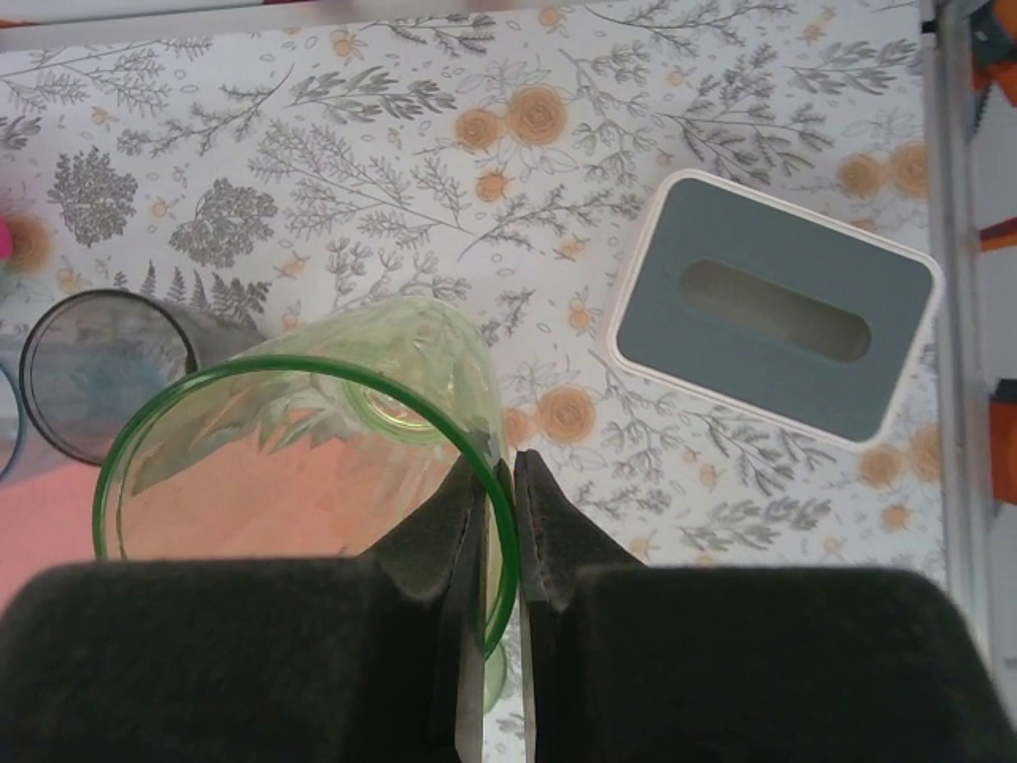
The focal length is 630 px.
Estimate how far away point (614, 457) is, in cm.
43.1
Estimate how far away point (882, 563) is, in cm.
43.6
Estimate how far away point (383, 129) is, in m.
0.418
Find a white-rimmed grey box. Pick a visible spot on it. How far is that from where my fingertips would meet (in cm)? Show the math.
Where the fingertips would meet: pixel (504, 459), depth ≈ 14.9 cm
White-rimmed grey box: pixel (754, 302), depth ≈ 37.0 cm
Forward = object depth - fingertip depth = 37.0 - 14.9 = 22.1 cm
Right of the fingertips ≈ 14.5 cm
Down from the fingertips ≈ -6.4 cm
Total distance = sqrt(forward^2 + right^2 + down^2) = sqrt(22.1^2 + 14.5^2 + (-6.4)^2) = 27.2 cm
